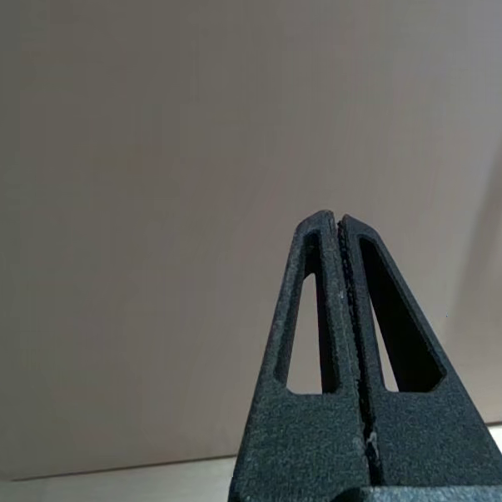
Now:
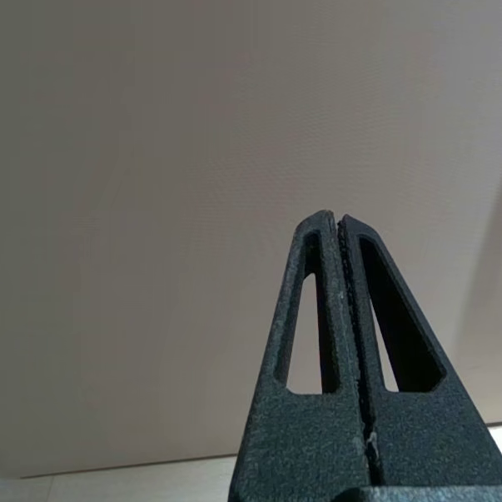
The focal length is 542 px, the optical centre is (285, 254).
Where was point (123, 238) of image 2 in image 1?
[113, 239]
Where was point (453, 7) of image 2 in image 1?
[436, 10]
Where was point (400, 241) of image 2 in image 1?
[389, 242]
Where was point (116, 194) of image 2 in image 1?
[105, 195]
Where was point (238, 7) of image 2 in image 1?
[223, 10]
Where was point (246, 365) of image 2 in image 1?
[237, 366]
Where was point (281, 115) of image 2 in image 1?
[268, 116]
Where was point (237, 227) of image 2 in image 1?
[226, 228]
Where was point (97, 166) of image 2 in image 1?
[86, 167]
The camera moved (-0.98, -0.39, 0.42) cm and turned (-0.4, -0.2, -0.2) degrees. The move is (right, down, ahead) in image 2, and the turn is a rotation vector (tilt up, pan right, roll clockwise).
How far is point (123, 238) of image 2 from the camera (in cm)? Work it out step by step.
In image 1: (113, 239)
Lens distortion: small
With the camera's turn undone = (113, 239) rotated by (0.4, 0.2, 0.2) degrees = (115, 235)
Disparity in x = 115 - 123 = -8 px, too small to triangulate
Depth by eye: about 55.6 cm
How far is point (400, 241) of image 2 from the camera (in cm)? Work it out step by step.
In image 1: (389, 242)
Lens distortion: small
With the camera's turn undone = (389, 242) rotated by (0.4, 0.2, 0.2) degrees = (391, 239)
Disparity in x = 391 - 400 = -9 px, too small to triangulate
Depth by eye: about 59.5 cm
